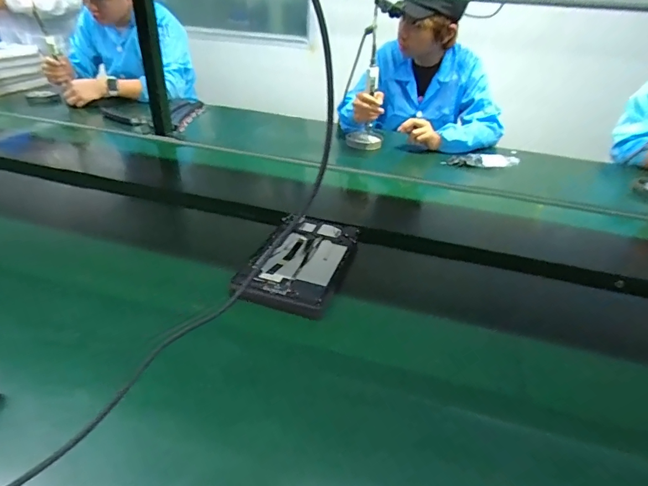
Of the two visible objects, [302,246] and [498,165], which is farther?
[498,165]

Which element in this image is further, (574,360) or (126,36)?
(126,36)

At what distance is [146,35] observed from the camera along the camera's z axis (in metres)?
1.072

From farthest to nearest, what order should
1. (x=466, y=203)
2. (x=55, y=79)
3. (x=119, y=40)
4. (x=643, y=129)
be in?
(x=119, y=40) > (x=55, y=79) > (x=643, y=129) > (x=466, y=203)

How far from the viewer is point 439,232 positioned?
3.878 feet

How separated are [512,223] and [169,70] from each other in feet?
4.503

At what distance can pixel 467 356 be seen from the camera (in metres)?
0.533

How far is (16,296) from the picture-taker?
576 millimetres

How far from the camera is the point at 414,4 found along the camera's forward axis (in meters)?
1.141

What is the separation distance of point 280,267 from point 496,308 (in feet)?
1.467

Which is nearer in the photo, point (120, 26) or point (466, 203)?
point (466, 203)

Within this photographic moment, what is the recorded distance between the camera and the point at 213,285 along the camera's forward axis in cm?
62.3

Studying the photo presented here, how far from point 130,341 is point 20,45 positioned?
1.802 m

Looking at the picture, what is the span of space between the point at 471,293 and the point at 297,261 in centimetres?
37.5

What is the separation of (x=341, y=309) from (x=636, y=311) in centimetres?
54.7

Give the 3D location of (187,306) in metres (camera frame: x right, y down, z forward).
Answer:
(-0.206, 0.097, 0.584)

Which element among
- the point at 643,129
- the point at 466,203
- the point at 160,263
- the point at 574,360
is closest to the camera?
the point at 574,360

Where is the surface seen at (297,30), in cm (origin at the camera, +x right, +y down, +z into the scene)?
(-16.5, -134.1, 245.7)

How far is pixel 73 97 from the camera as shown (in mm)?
1441

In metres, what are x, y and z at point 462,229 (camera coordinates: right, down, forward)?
(0.384, -0.035, 1.078)

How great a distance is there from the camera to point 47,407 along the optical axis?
17.49 inches

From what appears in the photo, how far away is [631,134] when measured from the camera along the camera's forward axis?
4.065 feet

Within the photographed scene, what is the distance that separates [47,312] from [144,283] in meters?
0.135
